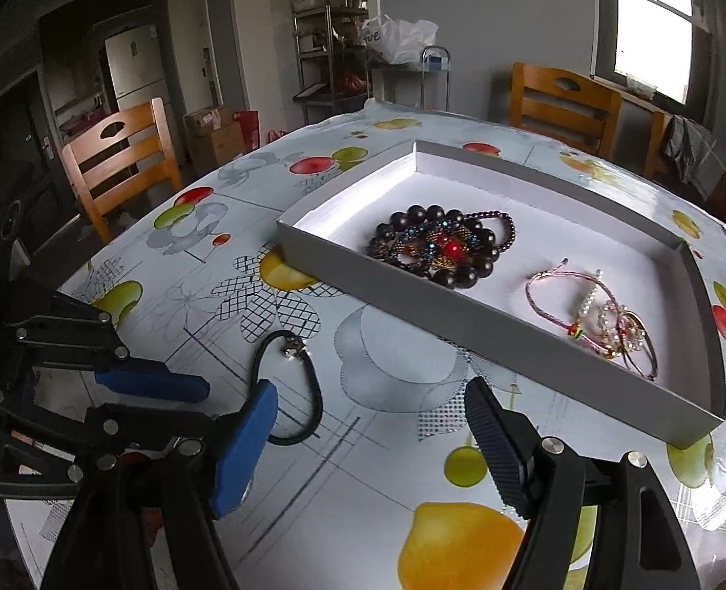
Prompt: From where the camera sits, does the spot at pixel (x=254, y=378) lie nearer than the spot at pixel (x=371, y=548)?
Response: No

Prompt: Could you work out the distance between the metal charm at (x=292, y=349) and the grey tray at (x=474, y=327)? No need to be exact. Don't use digits.
Response: Nine centimetres

Prompt: Depth of the grey tray at (x=474, y=327) from the viewer? No need to be exact. Don't use digits.
Response: Fourteen centimetres

Prompt: What depth does the camera see the metal charm at (x=292, y=349) at? No need to be exact. Don't use digits.
Response: Sixteen centimetres

Prompt: Which one's nearer, the spot at pixel (x=480, y=398) or the spot at pixel (x=406, y=166)?
Response: The spot at pixel (x=480, y=398)

